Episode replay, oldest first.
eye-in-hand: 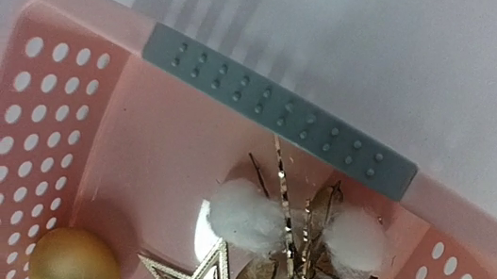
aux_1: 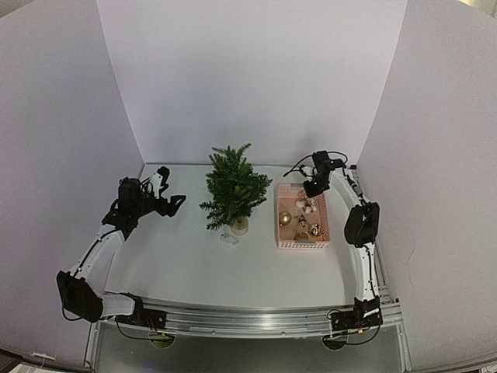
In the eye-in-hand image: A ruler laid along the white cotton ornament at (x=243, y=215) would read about 0.04 meters.
